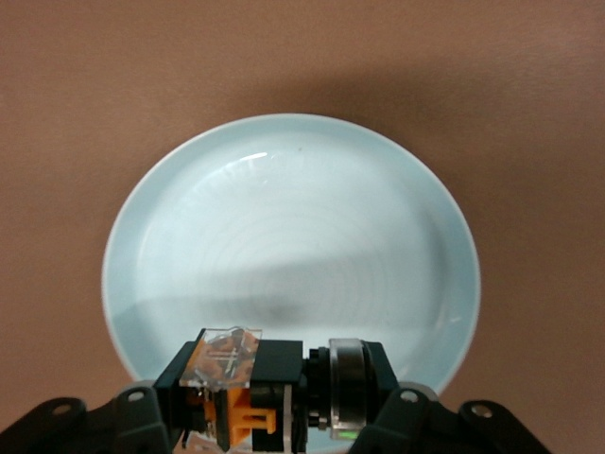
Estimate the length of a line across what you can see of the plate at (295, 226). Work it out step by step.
True span ≈ 17.2 cm
Edges: (107, 241), (477, 257)
Span in the image = √((477 − 107)² + (257 − 241)²) = 370 px
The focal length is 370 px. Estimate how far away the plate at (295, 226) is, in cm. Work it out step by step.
Distance from the camera = focal length × true span ÷ span in the image = 370 × 17.2 ÷ 370 = 17.2 cm
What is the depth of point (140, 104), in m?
0.171
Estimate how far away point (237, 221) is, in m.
0.183
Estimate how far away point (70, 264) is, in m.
0.194
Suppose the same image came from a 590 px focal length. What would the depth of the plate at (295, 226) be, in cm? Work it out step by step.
Distance from the camera = focal length × true span ÷ span in the image = 590 × 17.2 ÷ 370 = 27.4 cm
